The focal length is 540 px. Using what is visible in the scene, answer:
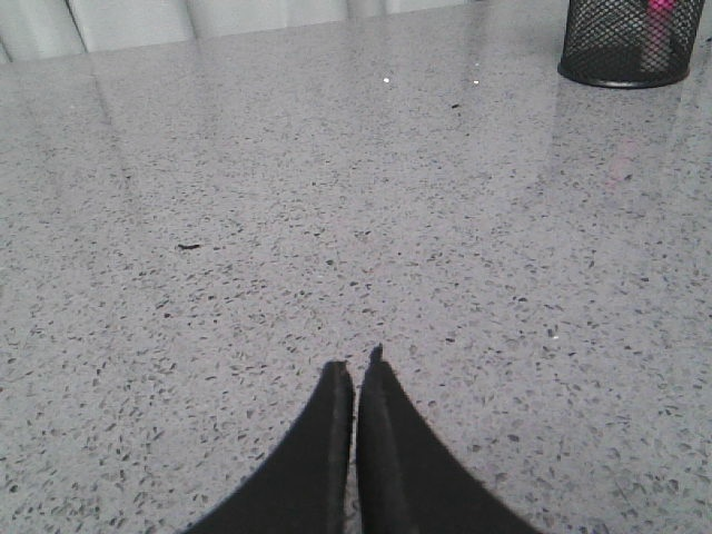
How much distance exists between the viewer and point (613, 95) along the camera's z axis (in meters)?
0.338

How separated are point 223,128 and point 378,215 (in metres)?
0.157

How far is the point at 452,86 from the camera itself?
1.246 feet

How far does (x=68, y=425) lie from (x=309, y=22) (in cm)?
49.2

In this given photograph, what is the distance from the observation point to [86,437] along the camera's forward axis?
0.161 metres

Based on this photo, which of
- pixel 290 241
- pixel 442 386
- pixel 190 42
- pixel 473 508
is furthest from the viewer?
pixel 190 42

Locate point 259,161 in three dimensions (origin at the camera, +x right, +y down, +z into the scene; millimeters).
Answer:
(-54, -45, 306)

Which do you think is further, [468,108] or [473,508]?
[468,108]

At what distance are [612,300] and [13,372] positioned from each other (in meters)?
0.205

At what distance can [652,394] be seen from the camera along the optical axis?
6.11 inches

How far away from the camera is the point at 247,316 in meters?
0.198

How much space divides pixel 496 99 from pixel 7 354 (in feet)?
0.968

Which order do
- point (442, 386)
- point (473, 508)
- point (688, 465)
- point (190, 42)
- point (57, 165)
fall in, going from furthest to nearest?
point (190, 42)
point (57, 165)
point (442, 386)
point (688, 465)
point (473, 508)

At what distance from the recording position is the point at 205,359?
18.2 centimetres

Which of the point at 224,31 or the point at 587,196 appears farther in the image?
the point at 224,31

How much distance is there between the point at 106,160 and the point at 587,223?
0.879 feet

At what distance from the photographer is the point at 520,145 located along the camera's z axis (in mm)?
293

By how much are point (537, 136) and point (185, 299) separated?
0.671 feet

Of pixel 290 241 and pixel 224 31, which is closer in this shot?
pixel 290 241

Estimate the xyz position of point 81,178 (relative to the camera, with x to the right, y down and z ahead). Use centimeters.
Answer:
(-15.5, -3.6, 31.0)

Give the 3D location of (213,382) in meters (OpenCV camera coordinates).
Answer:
(-0.046, 0.044, 0.174)

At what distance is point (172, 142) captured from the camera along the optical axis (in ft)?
1.118

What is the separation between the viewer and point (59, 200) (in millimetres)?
289
